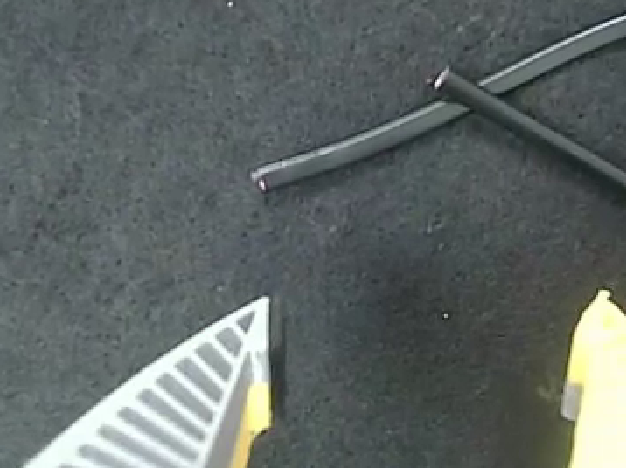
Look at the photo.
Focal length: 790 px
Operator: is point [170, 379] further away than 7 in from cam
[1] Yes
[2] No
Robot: 2
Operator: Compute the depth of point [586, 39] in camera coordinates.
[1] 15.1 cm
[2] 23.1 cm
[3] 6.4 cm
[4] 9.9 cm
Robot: 1
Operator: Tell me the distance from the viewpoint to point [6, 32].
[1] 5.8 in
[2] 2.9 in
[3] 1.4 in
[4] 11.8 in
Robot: 1
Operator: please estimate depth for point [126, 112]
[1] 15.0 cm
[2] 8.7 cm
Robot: 1
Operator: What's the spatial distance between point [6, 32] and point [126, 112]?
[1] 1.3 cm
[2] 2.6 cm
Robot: 2
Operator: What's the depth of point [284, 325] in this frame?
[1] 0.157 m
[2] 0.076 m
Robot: 1
